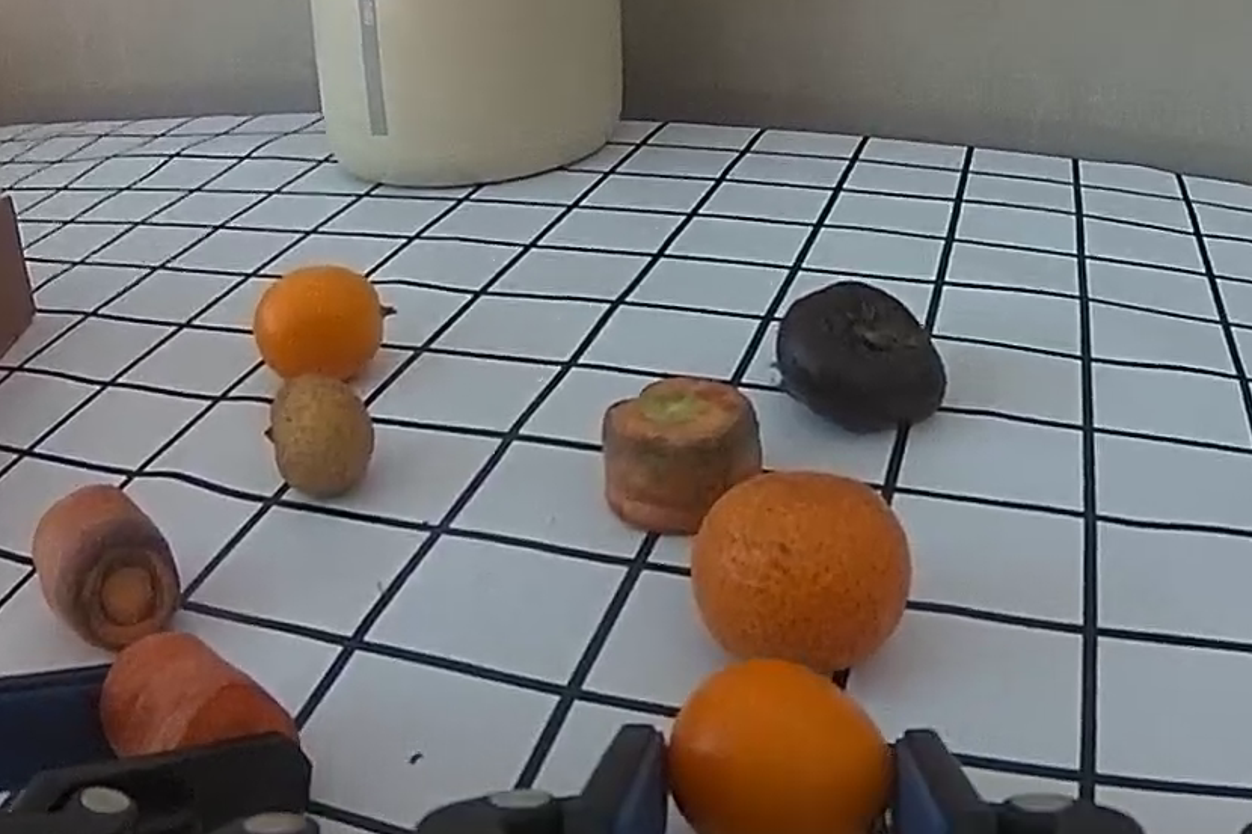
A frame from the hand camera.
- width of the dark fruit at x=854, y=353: 4 centimeters.
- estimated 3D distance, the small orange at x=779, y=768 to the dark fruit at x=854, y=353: 16 centimeters.
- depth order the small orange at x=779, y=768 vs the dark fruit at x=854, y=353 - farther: The dark fruit.
